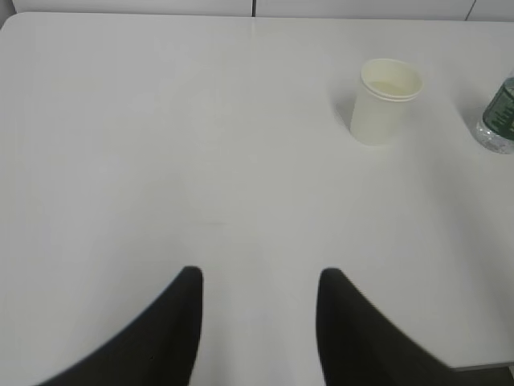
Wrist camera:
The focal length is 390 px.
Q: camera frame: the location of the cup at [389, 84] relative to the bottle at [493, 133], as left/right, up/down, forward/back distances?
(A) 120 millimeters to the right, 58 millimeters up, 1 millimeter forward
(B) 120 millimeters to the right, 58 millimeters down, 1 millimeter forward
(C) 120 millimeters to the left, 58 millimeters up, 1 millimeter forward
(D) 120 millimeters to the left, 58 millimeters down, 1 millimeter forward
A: (C)
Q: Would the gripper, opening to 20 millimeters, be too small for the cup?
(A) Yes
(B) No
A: (A)
